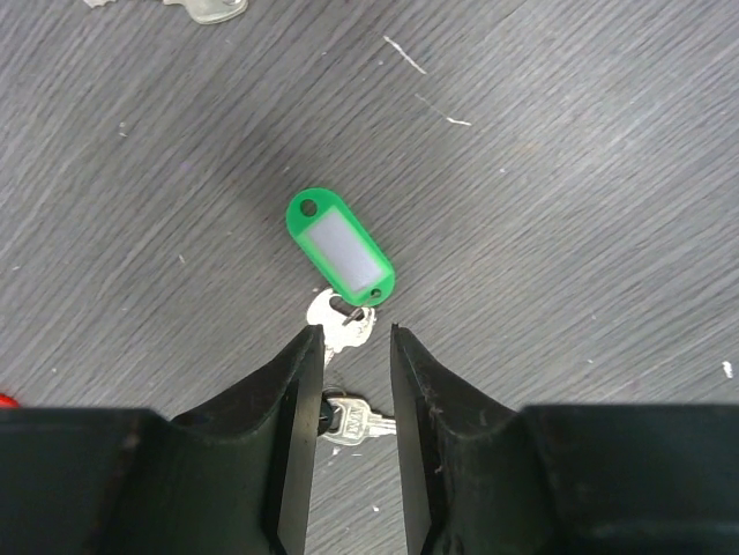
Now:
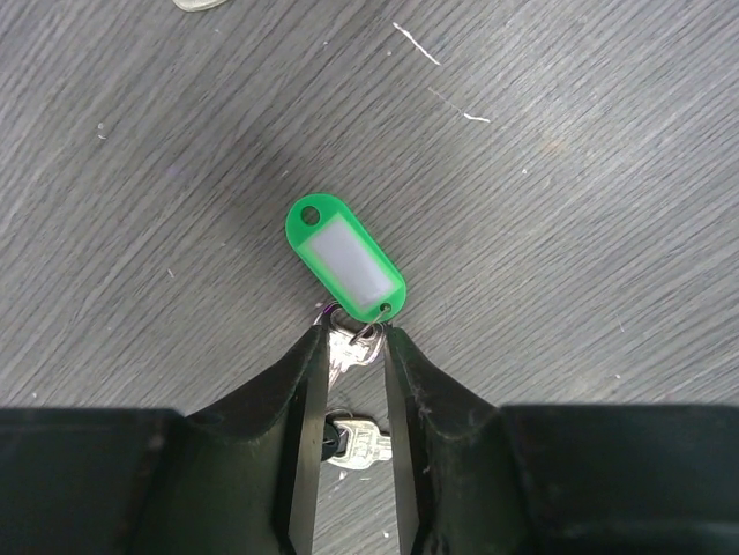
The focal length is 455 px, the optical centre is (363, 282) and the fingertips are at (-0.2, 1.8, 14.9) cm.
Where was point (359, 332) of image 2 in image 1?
[352, 315]
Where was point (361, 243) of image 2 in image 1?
[355, 233]
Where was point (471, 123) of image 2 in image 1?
[454, 126]
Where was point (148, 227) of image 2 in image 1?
[162, 216]
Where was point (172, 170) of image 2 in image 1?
[185, 165]
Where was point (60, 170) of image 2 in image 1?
[85, 164]
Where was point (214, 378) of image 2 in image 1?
[218, 357]
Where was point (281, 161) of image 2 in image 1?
[283, 158]
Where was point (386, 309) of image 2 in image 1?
[376, 294]
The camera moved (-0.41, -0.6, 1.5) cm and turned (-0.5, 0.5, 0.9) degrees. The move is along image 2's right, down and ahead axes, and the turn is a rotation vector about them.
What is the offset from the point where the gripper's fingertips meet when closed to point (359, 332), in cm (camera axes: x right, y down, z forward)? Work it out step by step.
In image 1: (352, 315)
Lens distortion: small
Corrected for the turn = (352, 315) rotated by (0.5, -0.5, -0.9) degrees = (349, 311)
Parallax in y = 311 - 332 = -21 px
Pixels from centre = 311 - 282 = 29 px
Depth = (focal length * move down - pixels from centre * move ahead) / parallax = (455 * (-0.6) - 29 * 1.5) / (-21) = (-273 - 43.5) / (-21) = -316.5 / (-21) = 15.1 cm
Right of the camera = (x - centre x) * depth / focal length = (359 - 363) * 15.1 / 455 = -0.1 cm
Down from the camera = (y - centre y) * depth / focal length = (332 - 282) * 15.1 / 455 = 1.7 cm
Offset = (right, down, depth) - fingertips = (-0.1, 1.7, 15.1) - (-0.2, 1.8, 14.9) = (0.1, -0.1, 0.2) cm
Between the fingers? yes
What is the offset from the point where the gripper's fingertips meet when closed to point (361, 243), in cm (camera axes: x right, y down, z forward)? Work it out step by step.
In image 1: (355, 233)
Lens distortion: small
Corrected for the turn = (355, 233) rotated by (0.5, -0.5, -0.9) degrees = (350, 229)
Parallax in y = 229 - 243 = -14 px
Pixels from centre = 229 - 282 = -53 px
Depth = (focal length * move down - pixels from centre * move ahead) / parallax = (455 * (-0.6) - (-53) * 1.5) / (-14) = (-273 - (-79.5)) / (-14) = -193.5 / (-14) = 13.8 cm
Right of the camera = (x - centre x) * depth / focal length = (361 - 363) * 13.8 / 455 = -0.1 cm
Down from the camera = (y - centre y) * depth / focal length = (243 - 282) * 13.8 / 455 = -1.2 cm
Offset = (right, down, depth) - fingertips = (-0.1, -1.2, 13.8) - (-0.2, 1.8, 14.9) = (0.1, -3.0, -1.1) cm
Between the fingers? no
